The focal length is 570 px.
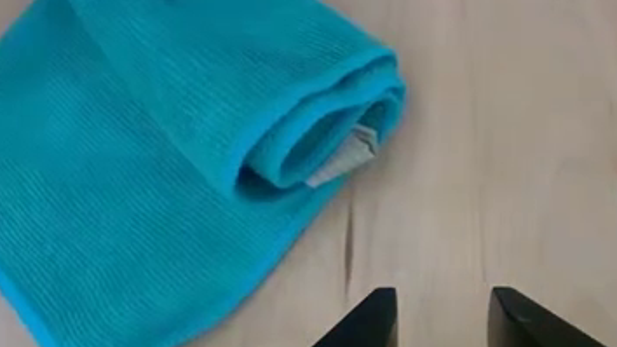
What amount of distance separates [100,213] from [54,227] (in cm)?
1.9

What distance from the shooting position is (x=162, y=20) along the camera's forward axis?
7.54 inches

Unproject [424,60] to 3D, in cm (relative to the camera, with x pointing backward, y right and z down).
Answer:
(-19.4, 4.0, -3.9)

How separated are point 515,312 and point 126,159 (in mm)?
166

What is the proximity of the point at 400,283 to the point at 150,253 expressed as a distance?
0.292ft

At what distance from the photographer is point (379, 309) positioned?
9.4 centimetres

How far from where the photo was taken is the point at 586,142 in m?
0.169

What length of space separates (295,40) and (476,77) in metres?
0.061

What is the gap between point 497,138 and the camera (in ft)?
0.588

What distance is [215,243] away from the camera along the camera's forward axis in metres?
0.200

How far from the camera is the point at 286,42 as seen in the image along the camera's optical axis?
0.180 metres

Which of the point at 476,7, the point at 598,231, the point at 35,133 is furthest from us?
the point at 35,133

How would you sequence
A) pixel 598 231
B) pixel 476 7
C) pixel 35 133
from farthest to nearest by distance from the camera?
pixel 35 133 > pixel 476 7 > pixel 598 231

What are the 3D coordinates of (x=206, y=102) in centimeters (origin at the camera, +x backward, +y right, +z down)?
(-17.4, -2.9, -2.1)

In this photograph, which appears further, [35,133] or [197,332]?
[35,133]

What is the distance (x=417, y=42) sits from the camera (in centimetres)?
19.7

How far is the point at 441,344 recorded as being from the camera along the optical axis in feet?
0.560

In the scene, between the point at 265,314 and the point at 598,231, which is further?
the point at 265,314

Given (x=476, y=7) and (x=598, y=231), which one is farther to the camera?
(x=476, y=7)

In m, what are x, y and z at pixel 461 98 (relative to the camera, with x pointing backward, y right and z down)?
(-0.187, 0.051, -0.025)

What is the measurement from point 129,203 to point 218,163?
6.0 cm

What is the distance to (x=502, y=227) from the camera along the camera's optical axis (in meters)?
0.172
